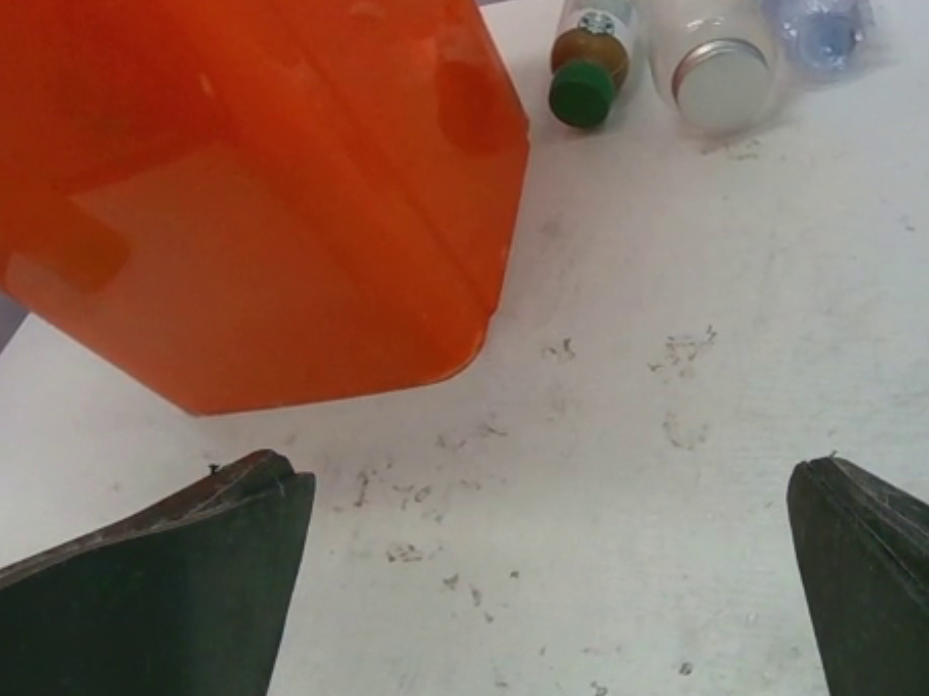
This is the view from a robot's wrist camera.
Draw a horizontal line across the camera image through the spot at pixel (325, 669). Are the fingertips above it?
Yes.
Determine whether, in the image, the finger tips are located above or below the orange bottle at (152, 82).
Below.
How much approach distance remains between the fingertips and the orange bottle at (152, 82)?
About 21.3 centimetres.
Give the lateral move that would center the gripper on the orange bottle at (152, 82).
15.2 centimetres to the left.
